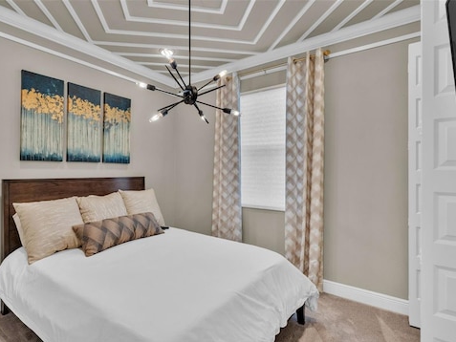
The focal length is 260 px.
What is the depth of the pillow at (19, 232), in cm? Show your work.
Opposite edges: (14, 213), (24, 245)
Actual size ≈ 29.5 cm
Size in the image = √((24 − 14)² + (245 − 213)²) = 34 px
Distance = focal length × actual size / size in the image = 260 × 29.5 / 34 = 225.6 cm
